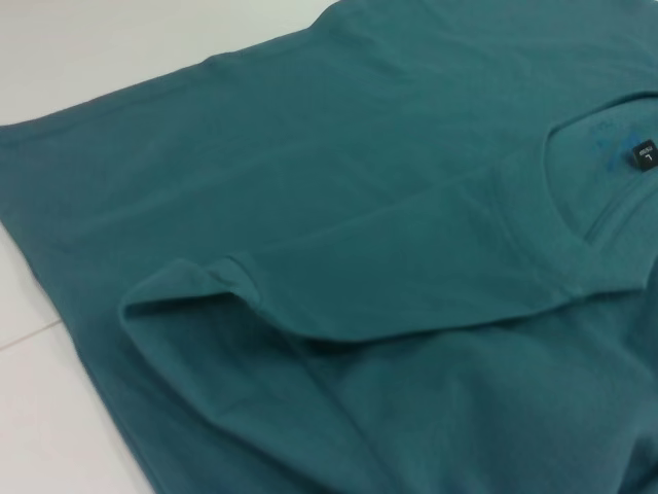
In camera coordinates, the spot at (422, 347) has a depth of 10 in.
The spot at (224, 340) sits 11 in from the camera.
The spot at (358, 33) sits 20 in from the camera.
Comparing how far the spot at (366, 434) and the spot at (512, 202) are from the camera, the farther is the spot at (512, 202).
